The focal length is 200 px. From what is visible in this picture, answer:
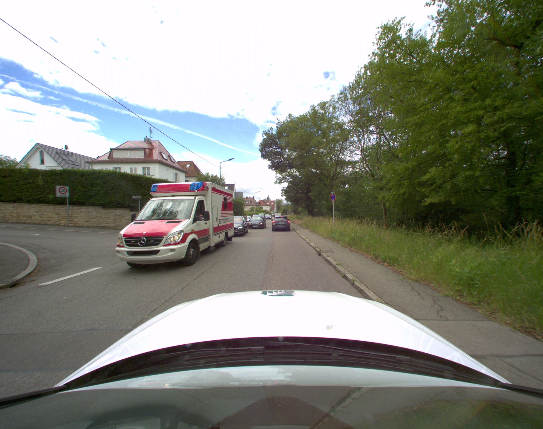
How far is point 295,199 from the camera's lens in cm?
3428

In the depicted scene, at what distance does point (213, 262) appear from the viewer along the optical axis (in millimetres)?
6459

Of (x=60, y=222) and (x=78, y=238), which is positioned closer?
(x=78, y=238)

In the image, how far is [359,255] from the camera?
703cm

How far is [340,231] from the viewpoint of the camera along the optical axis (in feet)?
35.1

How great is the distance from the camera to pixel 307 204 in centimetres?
3403

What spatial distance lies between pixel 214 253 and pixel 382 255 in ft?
19.5

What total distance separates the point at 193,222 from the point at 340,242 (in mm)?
6884

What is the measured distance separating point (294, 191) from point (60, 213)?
2682 centimetres

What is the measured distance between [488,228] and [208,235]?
42.9ft

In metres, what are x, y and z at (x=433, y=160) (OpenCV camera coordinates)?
(7.37, -2.42, 9.44)

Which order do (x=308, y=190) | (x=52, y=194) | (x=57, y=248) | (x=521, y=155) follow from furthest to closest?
(x=308, y=190) > (x=52, y=194) > (x=57, y=248) > (x=521, y=155)

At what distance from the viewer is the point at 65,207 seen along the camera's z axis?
1604 centimetres

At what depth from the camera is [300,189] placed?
3372 centimetres

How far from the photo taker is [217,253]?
802 centimetres

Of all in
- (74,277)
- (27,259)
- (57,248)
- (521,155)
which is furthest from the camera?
(57,248)

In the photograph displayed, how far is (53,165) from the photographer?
3556 centimetres

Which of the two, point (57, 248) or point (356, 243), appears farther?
point (57, 248)

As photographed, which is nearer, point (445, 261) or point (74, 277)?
point (445, 261)

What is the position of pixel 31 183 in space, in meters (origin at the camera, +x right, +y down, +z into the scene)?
(-18.92, -2.29, 15.79)

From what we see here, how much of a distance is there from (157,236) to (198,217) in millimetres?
1388

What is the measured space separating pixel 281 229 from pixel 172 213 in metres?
12.0

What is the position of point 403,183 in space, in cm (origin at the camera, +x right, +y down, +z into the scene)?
(609, -141, 966)
